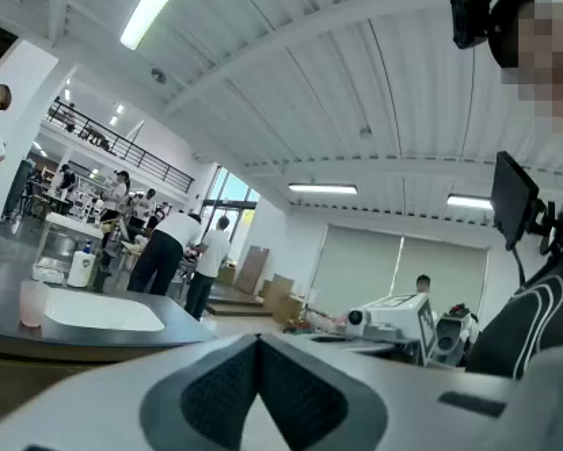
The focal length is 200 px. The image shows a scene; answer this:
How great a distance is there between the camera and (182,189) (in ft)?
18.92

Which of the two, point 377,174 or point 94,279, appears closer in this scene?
point 94,279

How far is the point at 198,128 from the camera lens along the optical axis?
2897 millimetres

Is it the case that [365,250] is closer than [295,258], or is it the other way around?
[365,250]

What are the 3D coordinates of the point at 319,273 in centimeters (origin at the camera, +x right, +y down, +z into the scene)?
(78.9, 98.3, 413.2)

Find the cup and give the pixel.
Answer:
[30,303]

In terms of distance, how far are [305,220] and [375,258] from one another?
1673mm

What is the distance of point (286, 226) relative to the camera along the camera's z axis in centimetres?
477.6

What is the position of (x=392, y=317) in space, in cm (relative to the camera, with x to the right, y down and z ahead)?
(11.8, 9.3, 19.2)

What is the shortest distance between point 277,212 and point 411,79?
397.0 cm

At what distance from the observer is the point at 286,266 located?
445.6cm

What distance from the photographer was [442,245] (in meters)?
3.22

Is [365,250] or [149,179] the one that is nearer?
[365,250]

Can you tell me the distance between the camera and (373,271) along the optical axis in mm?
3664

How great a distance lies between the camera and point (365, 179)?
3.00 meters

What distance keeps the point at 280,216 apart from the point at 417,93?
3823 mm

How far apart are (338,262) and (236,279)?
8.046 ft

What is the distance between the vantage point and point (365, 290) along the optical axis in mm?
3612
